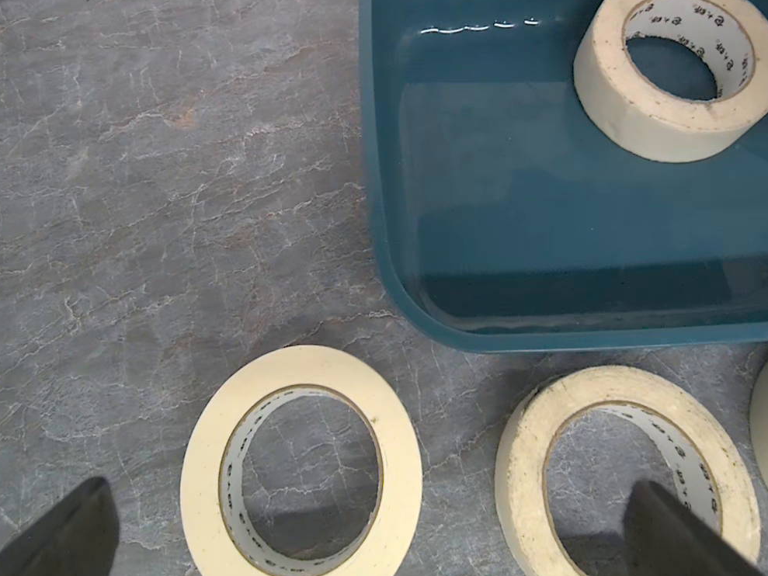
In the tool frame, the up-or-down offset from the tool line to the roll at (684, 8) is 4.7cm up.
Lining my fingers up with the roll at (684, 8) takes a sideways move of 21.2cm to the right.
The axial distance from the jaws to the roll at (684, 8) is 30.2cm.
